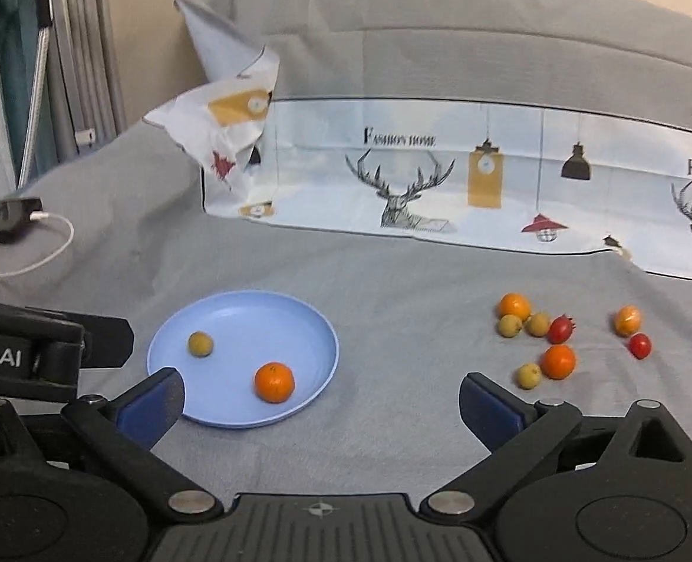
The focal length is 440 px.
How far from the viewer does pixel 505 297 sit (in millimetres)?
507

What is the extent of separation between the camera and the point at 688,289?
0.54 m

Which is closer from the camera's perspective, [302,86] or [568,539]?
[568,539]

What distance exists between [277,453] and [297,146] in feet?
1.88

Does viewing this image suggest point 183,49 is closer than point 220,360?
No

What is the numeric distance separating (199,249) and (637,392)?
1.978 feet

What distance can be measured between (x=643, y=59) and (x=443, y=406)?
26.78 inches

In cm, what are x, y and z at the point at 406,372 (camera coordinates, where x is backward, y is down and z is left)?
(-44.2, 9.3, -6.2)

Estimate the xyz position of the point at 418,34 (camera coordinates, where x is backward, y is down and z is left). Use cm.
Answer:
(-65.4, -41.3, -12.7)

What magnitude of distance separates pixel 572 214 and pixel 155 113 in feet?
2.36

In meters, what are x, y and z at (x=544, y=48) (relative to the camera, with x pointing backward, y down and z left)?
(-0.609, -0.385, -0.338)

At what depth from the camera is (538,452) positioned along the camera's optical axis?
0.07 m

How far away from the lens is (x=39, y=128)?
29.47 inches

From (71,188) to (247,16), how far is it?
47.9 centimetres

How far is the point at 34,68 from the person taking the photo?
2.090 ft

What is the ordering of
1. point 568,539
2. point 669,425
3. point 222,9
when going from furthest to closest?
point 222,9, point 669,425, point 568,539

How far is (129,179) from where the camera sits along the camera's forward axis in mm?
518

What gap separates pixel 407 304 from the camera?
1.758 feet

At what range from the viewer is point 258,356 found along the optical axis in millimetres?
450

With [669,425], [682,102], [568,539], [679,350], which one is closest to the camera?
[568,539]

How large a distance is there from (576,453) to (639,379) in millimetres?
436

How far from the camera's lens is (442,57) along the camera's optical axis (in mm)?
660

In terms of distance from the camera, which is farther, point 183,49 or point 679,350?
point 183,49
